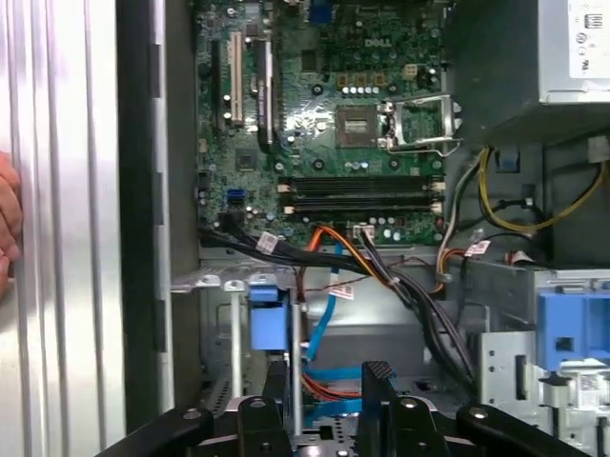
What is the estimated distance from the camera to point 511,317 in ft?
0.85

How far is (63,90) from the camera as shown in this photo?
394 millimetres

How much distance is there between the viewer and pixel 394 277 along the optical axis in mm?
325

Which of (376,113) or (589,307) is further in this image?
(376,113)

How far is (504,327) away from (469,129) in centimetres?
17.4

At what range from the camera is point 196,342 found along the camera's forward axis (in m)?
0.37

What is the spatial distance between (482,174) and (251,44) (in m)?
0.26

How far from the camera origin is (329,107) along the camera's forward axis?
0.38 metres

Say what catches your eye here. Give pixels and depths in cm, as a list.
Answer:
- carrier [267, 320]: 23.8 cm

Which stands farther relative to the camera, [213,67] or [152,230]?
[213,67]

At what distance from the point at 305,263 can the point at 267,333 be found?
0.10 metres

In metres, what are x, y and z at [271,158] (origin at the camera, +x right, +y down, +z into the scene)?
(-0.031, -0.074, 0.378)

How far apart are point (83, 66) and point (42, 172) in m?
0.12

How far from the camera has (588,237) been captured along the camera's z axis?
326mm

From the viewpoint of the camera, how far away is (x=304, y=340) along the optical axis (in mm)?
326

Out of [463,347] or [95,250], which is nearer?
[463,347]

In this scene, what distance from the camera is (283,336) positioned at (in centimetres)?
23.9

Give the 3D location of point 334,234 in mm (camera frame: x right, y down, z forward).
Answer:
(28, 2, 339)
